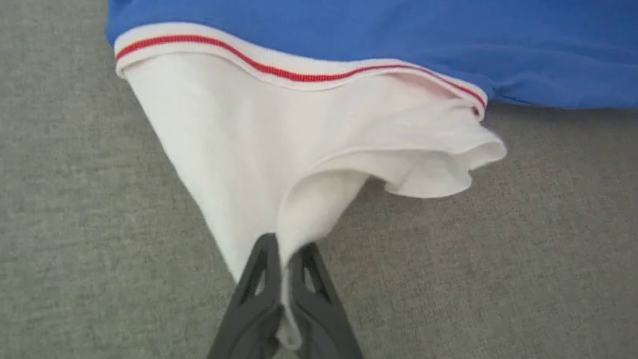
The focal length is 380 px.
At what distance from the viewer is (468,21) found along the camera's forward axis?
0.24 m

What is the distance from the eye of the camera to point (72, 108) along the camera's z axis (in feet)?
0.49

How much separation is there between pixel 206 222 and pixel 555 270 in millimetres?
170

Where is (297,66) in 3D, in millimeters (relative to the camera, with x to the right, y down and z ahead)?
(-10, -54, 189)

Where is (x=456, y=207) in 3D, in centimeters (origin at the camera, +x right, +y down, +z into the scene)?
(6.6, 1.4, 18.6)

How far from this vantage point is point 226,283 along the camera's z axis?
138 millimetres

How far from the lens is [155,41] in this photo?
163 millimetres

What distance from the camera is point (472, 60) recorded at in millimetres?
220

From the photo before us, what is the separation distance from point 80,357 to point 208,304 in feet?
0.14

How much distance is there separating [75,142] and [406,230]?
14.1 centimetres

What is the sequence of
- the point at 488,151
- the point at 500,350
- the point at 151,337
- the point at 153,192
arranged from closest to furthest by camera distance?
the point at 151,337 < the point at 153,192 < the point at 500,350 < the point at 488,151

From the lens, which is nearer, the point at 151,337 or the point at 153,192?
the point at 151,337

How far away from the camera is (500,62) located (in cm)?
22.5

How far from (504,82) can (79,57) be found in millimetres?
214

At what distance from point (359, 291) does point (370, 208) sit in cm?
3.7

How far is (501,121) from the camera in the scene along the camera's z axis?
222mm

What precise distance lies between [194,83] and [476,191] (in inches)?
5.55

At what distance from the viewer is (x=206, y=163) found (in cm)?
14.1

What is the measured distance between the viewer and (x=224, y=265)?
140 millimetres

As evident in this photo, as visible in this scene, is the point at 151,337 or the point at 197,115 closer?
the point at 151,337

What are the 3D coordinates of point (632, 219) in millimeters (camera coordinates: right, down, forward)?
(183, 23, 224)

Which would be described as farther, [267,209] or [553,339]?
[553,339]

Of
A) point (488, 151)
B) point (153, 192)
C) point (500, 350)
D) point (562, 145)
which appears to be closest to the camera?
point (153, 192)
